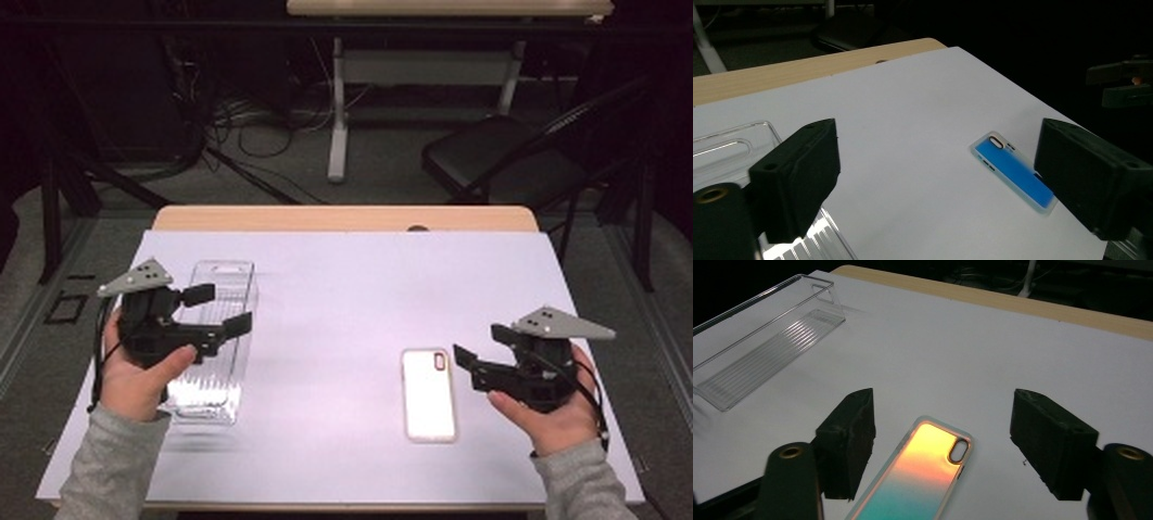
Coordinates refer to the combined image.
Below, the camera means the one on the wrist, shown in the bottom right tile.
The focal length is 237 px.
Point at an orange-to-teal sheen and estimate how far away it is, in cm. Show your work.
Pixel: (921, 471)
Endpoints: (886, 461), (945, 504)
Size in the image = sqrt((945 - 886)^2 + (504 - 461)^2) = 73 px
Physical size ≈ 7.6 cm
Depth = focal length * physical size / size in the image = 237 * 7.6 / 73 = 24.7 cm
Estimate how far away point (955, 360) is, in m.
0.356
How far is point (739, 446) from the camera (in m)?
0.290
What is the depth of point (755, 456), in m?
0.278
